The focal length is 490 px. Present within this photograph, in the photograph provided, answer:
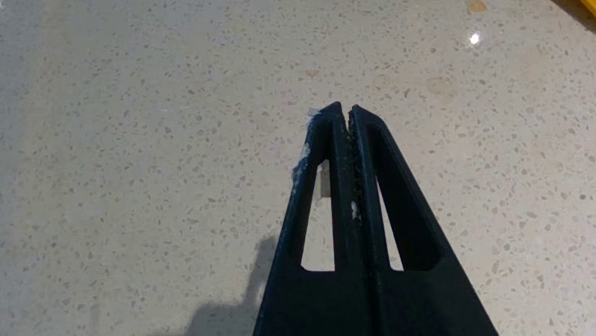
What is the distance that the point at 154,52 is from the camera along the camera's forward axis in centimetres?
36.2

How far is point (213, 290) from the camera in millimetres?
283

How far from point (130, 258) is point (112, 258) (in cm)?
1.1

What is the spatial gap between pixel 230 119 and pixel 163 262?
0.338 feet

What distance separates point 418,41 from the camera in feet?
1.14

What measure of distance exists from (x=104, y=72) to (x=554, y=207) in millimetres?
321

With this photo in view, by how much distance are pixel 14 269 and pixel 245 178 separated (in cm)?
15.1

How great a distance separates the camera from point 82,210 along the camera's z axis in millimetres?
311

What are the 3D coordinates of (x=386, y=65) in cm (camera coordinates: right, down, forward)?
(6.3, -7.4, 34.1)

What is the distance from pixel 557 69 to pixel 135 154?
0.30m

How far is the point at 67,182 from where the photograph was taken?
32.0cm

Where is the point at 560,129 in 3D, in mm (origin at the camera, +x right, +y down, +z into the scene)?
(171, -25, 310)

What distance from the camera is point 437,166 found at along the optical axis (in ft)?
1.00

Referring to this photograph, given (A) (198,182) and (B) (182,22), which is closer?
(A) (198,182)

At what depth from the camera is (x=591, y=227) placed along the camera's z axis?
0.28 metres

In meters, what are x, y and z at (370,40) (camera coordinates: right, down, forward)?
(0.053, -0.094, 0.351)

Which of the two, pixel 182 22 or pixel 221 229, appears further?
pixel 182 22

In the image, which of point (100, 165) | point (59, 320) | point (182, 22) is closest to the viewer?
point (59, 320)

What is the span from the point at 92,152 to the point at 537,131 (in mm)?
296

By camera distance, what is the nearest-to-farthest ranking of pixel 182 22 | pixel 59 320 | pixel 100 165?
pixel 59 320, pixel 100 165, pixel 182 22

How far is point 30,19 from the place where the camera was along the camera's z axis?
386 millimetres

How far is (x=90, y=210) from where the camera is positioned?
31.0 cm
